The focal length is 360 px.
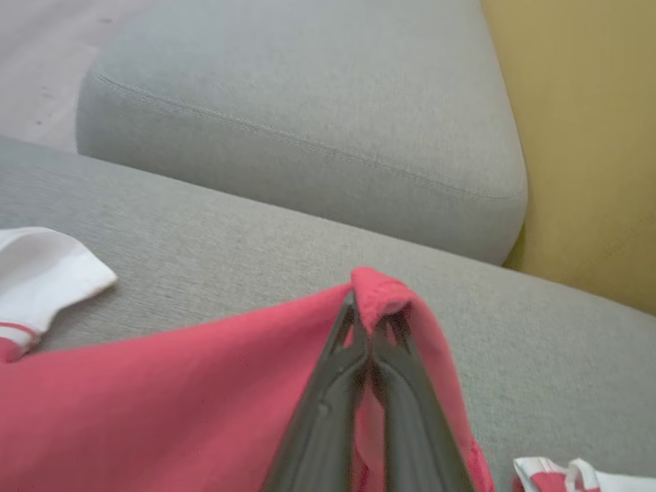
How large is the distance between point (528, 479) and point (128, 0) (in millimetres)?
1511

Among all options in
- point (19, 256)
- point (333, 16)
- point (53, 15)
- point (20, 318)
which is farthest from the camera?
point (53, 15)

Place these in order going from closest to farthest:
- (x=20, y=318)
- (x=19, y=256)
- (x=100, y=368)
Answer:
1. (x=100, y=368)
2. (x=20, y=318)
3. (x=19, y=256)

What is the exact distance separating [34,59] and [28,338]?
3.441ft

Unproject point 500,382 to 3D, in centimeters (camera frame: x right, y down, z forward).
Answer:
(10.8, 8.6, 21.2)

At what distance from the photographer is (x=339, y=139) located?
15.90 inches

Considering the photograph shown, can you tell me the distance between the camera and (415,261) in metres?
0.273

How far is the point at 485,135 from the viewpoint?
455 mm

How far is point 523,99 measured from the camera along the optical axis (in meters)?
0.600

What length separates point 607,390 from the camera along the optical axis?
9.03 inches

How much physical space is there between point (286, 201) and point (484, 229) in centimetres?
24.4

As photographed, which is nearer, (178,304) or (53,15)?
(178,304)

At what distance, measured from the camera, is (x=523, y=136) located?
1.867 ft

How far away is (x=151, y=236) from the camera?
234 millimetres

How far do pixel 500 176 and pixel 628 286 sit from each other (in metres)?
0.199

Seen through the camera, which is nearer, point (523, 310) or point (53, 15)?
point (523, 310)

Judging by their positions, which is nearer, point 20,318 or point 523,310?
point 20,318

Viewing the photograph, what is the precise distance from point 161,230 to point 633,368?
1.178 ft

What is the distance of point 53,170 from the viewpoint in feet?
0.837

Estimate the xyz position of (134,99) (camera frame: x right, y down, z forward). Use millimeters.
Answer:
(-197, -150, 400)

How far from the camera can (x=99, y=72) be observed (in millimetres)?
408

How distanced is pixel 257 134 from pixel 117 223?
0.665ft

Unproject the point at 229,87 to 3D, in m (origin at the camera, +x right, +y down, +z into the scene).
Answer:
(-0.103, -0.167, 0.406)
